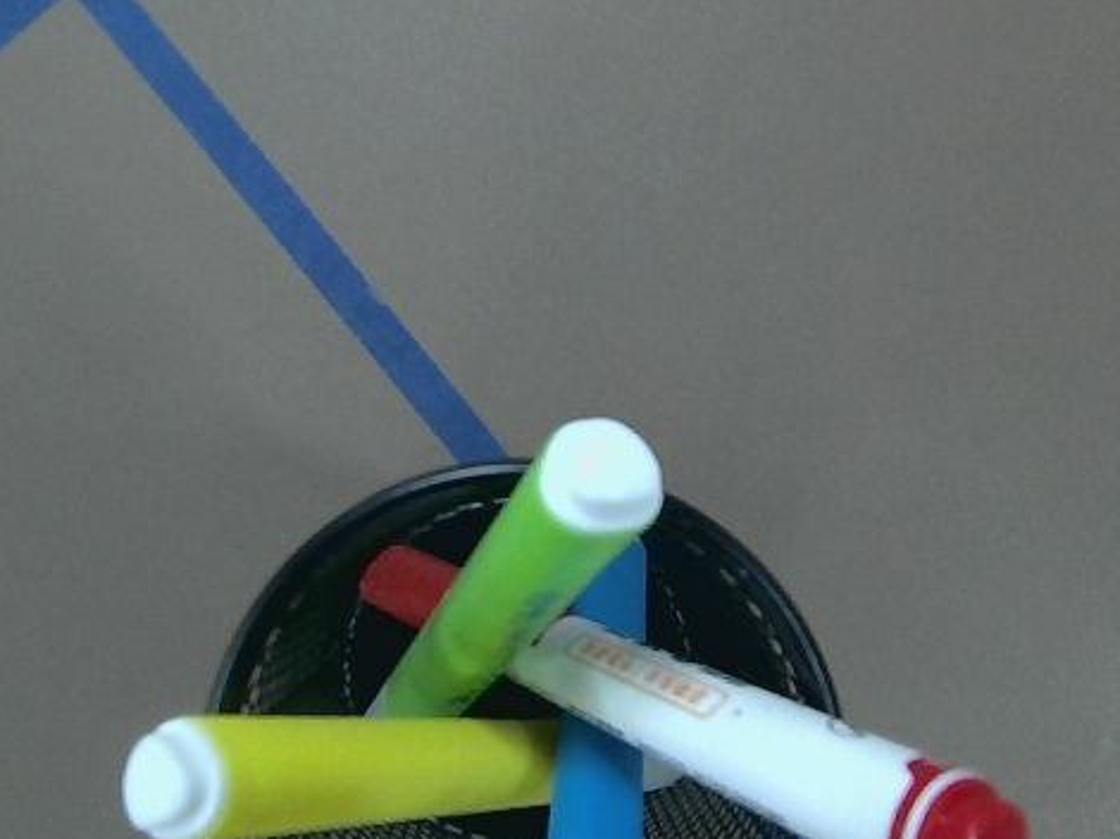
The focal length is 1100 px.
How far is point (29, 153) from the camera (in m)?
0.250
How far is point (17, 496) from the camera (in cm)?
25.0
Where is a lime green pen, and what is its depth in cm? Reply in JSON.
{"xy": [589, 494], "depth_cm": 13.3}
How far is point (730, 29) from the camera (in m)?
0.247
